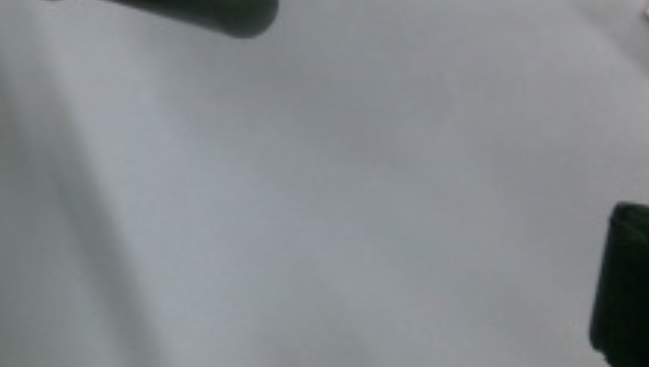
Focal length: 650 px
**Can you tell me which is farther away, the spot at pixel (31, 217) or the spot at pixel (611, 22)?**
the spot at pixel (611, 22)

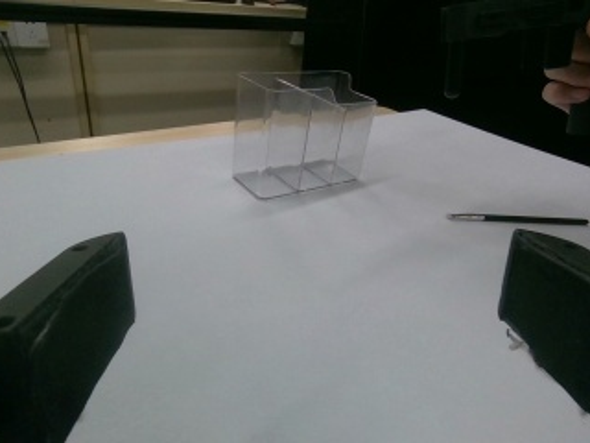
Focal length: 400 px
**Can you tell me which is farther away, the spot at pixel (472, 85) or the spot at pixel (174, 67)?**
the spot at pixel (174, 67)

